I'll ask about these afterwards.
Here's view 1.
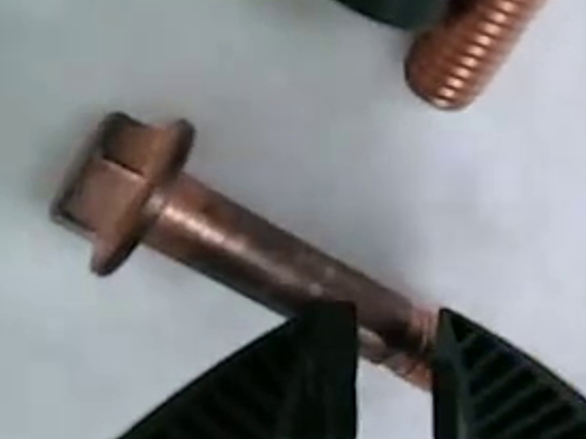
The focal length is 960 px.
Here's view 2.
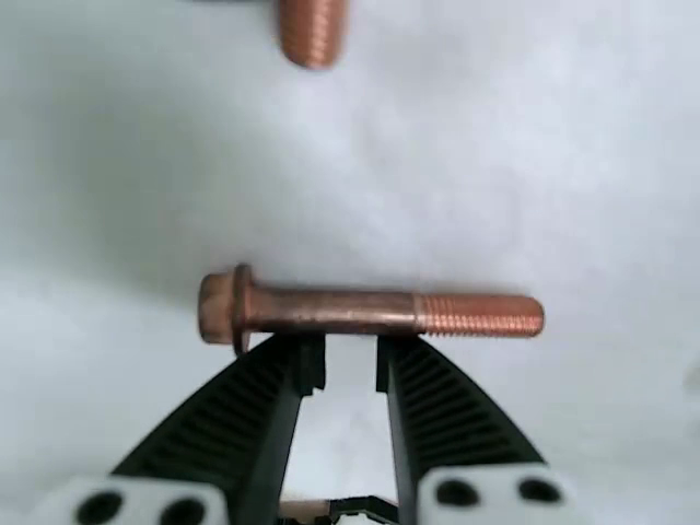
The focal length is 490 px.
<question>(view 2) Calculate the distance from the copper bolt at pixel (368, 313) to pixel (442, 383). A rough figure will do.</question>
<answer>~2 centimeters</answer>
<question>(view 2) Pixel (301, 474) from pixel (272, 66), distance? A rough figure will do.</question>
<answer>~15 centimeters</answer>
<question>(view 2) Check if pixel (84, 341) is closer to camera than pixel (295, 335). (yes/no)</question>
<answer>no</answer>
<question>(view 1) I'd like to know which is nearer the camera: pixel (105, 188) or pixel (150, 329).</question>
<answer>pixel (105, 188)</answer>
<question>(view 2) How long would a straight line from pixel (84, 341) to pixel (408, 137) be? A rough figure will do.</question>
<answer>~11 centimeters</answer>
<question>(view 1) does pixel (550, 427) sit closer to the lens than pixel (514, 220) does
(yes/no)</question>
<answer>yes</answer>
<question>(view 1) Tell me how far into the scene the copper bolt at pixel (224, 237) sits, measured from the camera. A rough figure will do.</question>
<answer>~12 centimeters</answer>
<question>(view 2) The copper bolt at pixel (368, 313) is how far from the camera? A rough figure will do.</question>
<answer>~11 centimeters</answer>
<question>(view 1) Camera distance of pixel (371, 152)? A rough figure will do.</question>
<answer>~12 centimeters</answer>
